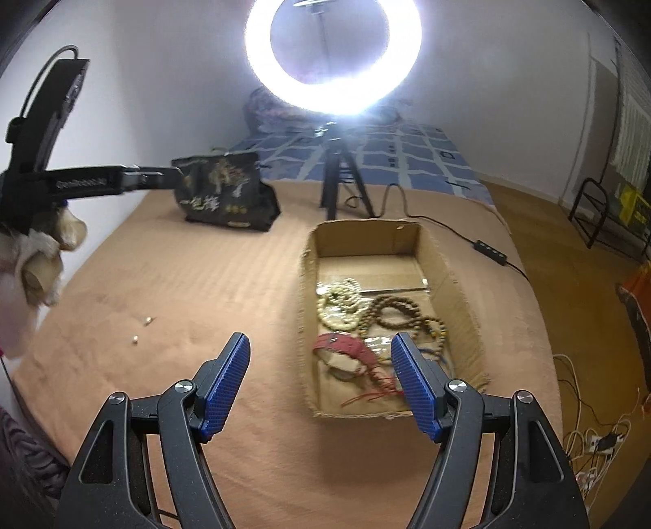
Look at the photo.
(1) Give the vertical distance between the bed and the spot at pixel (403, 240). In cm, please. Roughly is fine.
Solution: 3
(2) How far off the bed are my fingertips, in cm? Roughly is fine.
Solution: 15
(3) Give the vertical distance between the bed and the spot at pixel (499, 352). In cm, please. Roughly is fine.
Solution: 0
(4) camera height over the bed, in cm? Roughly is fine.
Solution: 27
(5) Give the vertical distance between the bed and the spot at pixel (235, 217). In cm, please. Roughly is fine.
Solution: 3
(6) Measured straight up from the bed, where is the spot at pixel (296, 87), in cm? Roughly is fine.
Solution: 25
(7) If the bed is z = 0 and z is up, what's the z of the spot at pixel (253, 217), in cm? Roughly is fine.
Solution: 3
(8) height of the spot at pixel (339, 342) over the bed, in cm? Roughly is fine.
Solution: 7
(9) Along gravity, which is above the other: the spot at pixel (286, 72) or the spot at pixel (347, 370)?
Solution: spot at pixel (286, 72)
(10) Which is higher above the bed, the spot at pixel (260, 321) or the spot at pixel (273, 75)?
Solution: spot at pixel (273, 75)
